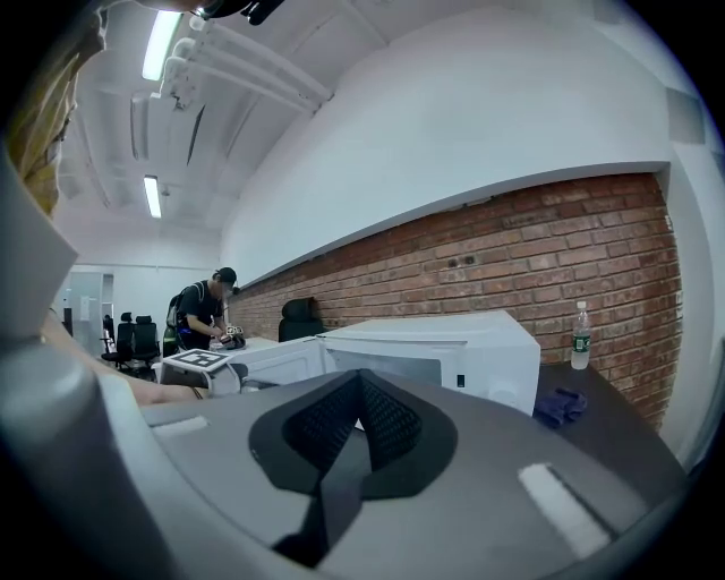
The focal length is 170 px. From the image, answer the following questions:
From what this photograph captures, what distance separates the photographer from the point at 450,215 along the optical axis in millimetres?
663

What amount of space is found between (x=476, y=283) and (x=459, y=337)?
47.5 cm

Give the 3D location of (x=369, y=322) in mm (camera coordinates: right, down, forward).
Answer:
(25, 120, 582)

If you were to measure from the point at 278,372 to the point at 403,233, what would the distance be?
0.755 metres

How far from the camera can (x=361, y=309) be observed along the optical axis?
38.01 inches

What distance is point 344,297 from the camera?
1.045m

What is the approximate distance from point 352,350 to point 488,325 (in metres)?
0.283

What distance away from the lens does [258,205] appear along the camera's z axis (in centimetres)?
173.3

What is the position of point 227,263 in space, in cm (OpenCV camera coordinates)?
(-264.8, -47.3, 282.0)

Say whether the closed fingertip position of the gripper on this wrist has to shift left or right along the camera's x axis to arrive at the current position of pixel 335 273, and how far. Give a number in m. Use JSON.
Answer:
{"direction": "left", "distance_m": 0.167}

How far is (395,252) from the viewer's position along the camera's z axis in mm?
830

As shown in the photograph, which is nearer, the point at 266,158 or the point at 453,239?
the point at 453,239

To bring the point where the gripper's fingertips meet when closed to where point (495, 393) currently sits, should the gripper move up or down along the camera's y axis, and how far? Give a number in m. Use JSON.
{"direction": "down", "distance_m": 0.089}

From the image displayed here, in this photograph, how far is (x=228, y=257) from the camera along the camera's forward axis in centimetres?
275.5

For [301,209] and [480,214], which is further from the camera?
[301,209]

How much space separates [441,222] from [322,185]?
30.51 inches

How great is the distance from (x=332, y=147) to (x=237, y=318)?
3208 mm

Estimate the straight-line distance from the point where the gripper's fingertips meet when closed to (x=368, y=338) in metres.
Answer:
0.245

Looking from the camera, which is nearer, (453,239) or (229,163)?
(453,239)

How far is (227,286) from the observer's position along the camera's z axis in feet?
4.142

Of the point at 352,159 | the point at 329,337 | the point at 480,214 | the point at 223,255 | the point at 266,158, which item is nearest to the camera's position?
the point at 329,337

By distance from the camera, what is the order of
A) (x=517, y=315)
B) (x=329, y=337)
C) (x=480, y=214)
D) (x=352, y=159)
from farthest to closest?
1. (x=352, y=159)
2. (x=480, y=214)
3. (x=517, y=315)
4. (x=329, y=337)

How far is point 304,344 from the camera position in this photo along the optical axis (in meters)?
0.378

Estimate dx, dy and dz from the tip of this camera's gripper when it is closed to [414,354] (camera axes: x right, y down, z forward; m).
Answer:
(0.096, 0.062, 0.172)

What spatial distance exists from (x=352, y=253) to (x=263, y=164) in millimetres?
2053

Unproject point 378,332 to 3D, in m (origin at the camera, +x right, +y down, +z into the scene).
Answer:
(0.038, 0.104, 0.388)

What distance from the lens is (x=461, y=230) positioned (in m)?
0.640
